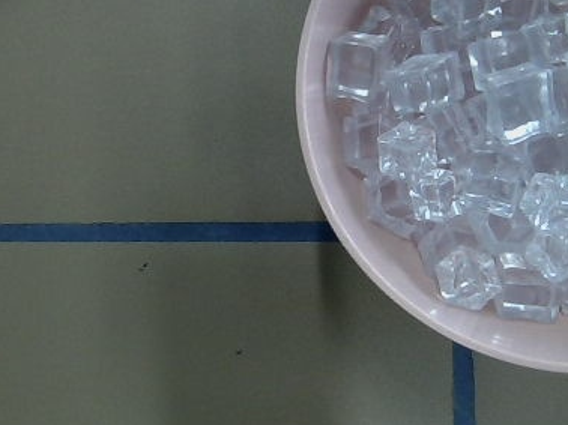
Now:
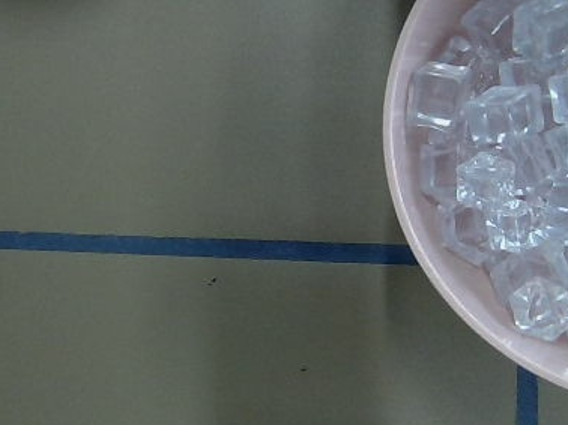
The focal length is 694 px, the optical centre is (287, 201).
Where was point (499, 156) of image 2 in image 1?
[421, 126]
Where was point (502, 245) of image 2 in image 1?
[427, 215]
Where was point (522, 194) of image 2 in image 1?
[445, 163]
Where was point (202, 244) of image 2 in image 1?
[132, 228]
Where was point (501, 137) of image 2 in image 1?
[422, 106]
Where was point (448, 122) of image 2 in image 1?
[367, 92]
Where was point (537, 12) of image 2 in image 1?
out of view
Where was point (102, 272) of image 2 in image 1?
[30, 262]
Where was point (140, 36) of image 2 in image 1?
[61, 17]
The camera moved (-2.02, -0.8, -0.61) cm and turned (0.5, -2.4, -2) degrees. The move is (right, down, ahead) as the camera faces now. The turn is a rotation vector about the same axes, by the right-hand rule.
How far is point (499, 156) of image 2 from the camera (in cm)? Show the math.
In image 1: (421, 126)
Lens distortion: small
Corrected for the turn = (421, 126) rotated by (-0.5, 2.4, 2) degrees = (454, 137)
Parallax in x = 454 - 499 = -45 px
Pixels from centre = 454 - 287 = 167 px
Depth = (focal length * move right - pixels from centre * move ahead) / parallax = (694 * (-2.02) - 167 * (-0.61)) / (-45) = (-1401.88 - (-101.87)) / (-45) = -1300.01 / (-45) = 28.9 cm
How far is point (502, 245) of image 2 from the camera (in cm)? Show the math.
In image 1: (427, 215)
Lens distortion: small
Corrected for the turn = (427, 215) rotated by (-0.5, 2.4, 2) degrees = (457, 227)
Parallax in x = 457 - 502 = -45 px
Pixels from centre = 457 - 287 = 170 px
Depth = (focal length * move right - pixels from centre * move ahead) / parallax = (694 * (-2.02) - 170 * (-0.61)) / (-45) = (-1401.88 - (-103.7)) / (-45) = -1298.18 / (-45) = 28.8 cm
